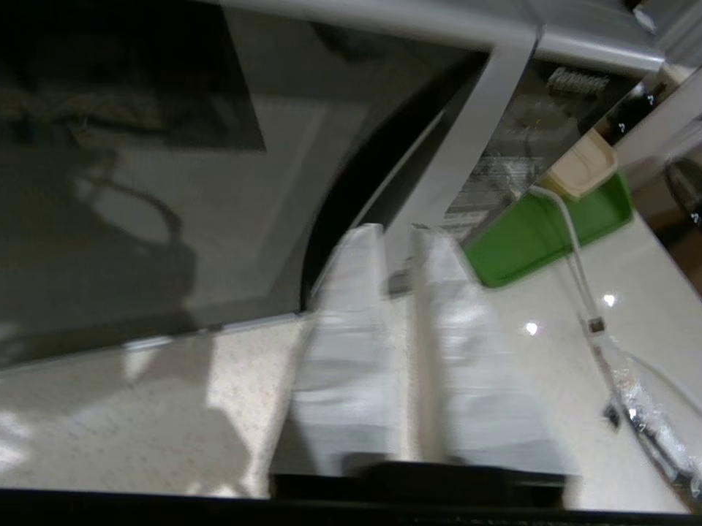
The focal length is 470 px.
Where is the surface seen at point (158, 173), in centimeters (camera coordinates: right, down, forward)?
(-7.6, -3.5, 18.5)

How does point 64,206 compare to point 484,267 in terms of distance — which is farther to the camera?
point 484,267

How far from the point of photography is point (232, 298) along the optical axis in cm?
31.8

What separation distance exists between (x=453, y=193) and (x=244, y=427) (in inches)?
8.84

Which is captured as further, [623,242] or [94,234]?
[623,242]

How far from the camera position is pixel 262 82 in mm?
162

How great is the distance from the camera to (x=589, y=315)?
0.555m

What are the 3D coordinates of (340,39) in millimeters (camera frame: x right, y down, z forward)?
(-4, -74, 156)

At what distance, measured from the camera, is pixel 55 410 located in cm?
29.9

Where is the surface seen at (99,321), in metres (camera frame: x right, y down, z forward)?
(-0.150, 0.035, 0.279)

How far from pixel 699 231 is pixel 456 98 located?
1.684m

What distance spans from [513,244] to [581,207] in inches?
6.30

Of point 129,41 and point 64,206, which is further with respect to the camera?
point 64,206

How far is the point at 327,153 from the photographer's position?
0.686 feet

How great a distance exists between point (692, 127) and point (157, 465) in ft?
5.206

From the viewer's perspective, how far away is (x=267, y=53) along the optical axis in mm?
152

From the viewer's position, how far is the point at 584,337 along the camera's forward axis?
0.534 meters

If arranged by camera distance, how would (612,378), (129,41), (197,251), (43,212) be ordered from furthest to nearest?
(612,378) > (197,251) > (43,212) > (129,41)

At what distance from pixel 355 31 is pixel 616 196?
0.645 meters

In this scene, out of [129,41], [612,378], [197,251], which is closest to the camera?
[129,41]

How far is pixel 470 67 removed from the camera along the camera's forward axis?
0.609 ft

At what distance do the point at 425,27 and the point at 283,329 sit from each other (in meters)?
0.282

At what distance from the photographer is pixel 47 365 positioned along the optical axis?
12.13 inches
